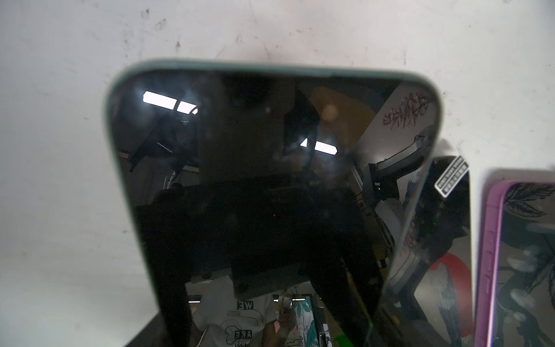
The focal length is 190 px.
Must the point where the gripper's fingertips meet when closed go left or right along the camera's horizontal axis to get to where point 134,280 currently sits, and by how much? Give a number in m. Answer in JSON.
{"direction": "left", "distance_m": 0.067}

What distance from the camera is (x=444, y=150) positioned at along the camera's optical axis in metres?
0.113

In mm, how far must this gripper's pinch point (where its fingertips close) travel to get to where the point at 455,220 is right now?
108

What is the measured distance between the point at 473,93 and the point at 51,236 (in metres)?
0.229

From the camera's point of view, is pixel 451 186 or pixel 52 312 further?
pixel 451 186

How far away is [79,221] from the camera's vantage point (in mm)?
87

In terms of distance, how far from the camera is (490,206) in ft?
0.392

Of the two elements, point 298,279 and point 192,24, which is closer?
point 298,279

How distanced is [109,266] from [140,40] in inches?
3.84

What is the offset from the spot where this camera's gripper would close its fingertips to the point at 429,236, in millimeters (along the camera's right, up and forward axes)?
(88, 14, 17)

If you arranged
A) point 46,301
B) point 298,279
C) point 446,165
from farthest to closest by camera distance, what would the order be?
1. point 446,165
2. point 46,301
3. point 298,279

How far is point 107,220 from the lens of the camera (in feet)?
0.291

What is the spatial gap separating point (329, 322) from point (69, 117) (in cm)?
13.2

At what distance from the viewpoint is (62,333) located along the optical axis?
8.8 centimetres

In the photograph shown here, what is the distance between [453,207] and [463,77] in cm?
7.1

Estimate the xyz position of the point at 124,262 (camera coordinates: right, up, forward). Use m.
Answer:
(-0.071, -0.041, 0.091)

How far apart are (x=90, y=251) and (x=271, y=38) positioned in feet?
0.412

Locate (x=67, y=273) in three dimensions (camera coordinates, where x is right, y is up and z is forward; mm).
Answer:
(-94, -44, 87)

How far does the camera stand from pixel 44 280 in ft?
0.282

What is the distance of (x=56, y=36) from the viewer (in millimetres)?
82

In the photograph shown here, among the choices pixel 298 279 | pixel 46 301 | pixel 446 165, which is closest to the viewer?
pixel 298 279

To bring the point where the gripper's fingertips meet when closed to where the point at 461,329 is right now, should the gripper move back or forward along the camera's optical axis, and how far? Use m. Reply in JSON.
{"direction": "forward", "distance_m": 0.026}

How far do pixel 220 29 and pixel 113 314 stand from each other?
0.135m

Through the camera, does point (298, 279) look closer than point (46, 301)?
Yes

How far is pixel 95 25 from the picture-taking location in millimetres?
84

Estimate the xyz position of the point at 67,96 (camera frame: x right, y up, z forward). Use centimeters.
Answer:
(-8.9, 2.9, 8.3)

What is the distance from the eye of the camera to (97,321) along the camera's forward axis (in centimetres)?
9.0
